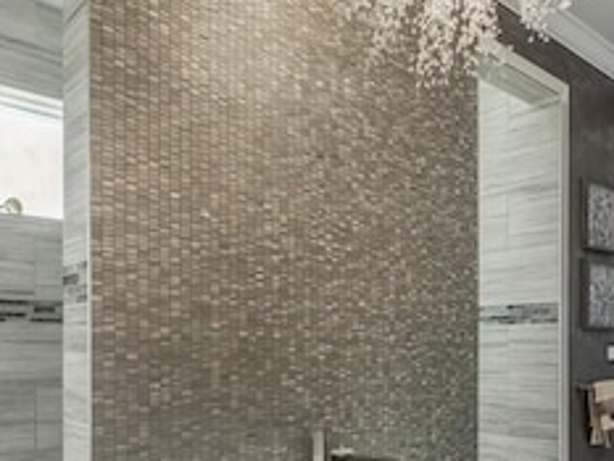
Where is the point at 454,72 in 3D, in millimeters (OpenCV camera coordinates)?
(621, -612, 2733)

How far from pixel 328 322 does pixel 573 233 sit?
5.82ft

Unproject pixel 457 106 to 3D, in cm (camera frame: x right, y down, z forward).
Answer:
(64, -48, 274)

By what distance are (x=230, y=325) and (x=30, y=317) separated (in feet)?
5.15

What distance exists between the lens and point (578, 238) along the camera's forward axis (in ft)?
10.8

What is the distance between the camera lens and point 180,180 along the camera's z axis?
1.88 meters

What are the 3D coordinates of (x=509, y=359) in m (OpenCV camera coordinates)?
(1.09, 0.70, 3.29)

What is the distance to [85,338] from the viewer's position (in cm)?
169

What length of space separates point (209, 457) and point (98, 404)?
35 cm

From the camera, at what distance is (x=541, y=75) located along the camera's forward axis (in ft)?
10.6

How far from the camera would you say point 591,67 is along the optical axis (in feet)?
11.9

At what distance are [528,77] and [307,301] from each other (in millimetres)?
1794

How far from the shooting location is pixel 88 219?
67.4 inches

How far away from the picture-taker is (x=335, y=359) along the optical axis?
2143 mm

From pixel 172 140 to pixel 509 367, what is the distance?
2214 millimetres

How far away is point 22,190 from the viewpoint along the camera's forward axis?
3316mm

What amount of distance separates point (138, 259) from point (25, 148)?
1.85 metres

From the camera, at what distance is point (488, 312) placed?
136 inches
